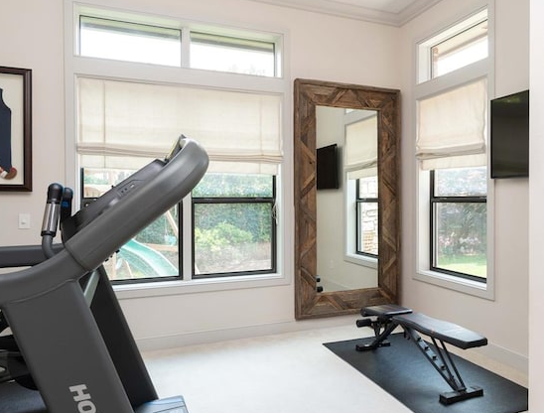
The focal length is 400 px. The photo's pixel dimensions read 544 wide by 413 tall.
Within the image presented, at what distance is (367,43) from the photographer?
13.6 feet

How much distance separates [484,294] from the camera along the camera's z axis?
330 centimetres

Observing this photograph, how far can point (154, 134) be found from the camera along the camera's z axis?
11.0ft

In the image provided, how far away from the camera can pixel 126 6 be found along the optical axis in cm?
328

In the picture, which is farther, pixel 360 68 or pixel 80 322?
pixel 360 68

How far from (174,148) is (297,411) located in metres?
1.83

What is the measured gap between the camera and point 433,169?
12.6 ft

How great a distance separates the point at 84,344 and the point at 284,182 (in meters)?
2.89

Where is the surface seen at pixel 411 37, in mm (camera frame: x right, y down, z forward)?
(1404, -1708, 4127)

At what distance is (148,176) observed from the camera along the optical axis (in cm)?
115

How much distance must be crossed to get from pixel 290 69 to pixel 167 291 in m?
2.33

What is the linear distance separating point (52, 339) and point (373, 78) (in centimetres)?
390

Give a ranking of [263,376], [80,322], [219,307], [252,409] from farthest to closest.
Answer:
[219,307] → [263,376] → [252,409] → [80,322]

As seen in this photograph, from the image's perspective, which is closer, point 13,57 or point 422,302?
point 13,57

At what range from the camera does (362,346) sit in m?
3.31

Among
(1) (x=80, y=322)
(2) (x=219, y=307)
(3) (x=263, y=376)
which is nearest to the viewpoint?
(1) (x=80, y=322)

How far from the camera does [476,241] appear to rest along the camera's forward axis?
3526 mm

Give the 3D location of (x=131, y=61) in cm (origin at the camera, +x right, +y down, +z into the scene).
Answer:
(-119, -123, 335)

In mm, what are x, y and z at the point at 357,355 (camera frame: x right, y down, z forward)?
(687, 1200, 3210)

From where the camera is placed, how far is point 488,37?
3.27 m

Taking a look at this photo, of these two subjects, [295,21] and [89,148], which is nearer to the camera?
[89,148]

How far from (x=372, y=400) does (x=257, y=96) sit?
2.65 metres

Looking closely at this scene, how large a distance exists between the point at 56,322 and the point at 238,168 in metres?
2.73
